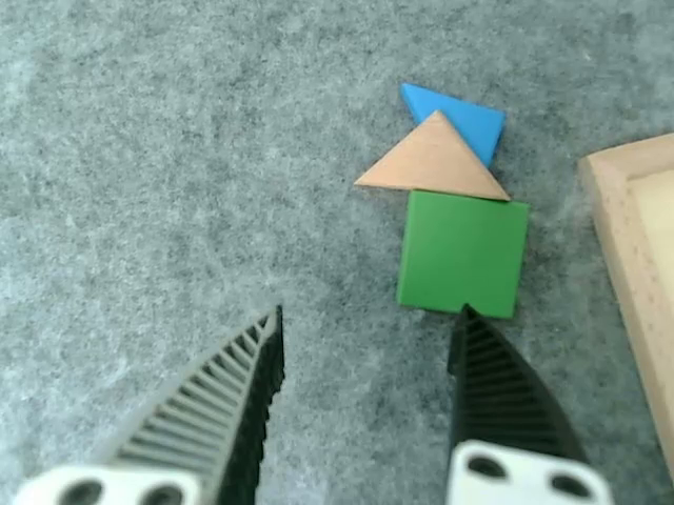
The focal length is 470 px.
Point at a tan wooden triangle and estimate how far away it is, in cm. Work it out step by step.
Position in the image: (434, 158)
Opposite edges: (432, 191), (440, 111)
Size in the image = √((440 - 432)² + (191 - 111)²) = 80 px
Real size ≈ 2.2 cm
Depth = focal length × real size / size in the image = 470 × 2.2 / 80 = 12.9 cm
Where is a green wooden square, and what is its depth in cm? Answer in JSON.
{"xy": [463, 253], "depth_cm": 12.9}
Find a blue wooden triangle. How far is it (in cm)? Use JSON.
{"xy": [463, 115], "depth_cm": 13.7}
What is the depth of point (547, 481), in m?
0.067
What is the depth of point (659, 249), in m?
0.135
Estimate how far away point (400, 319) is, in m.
0.141
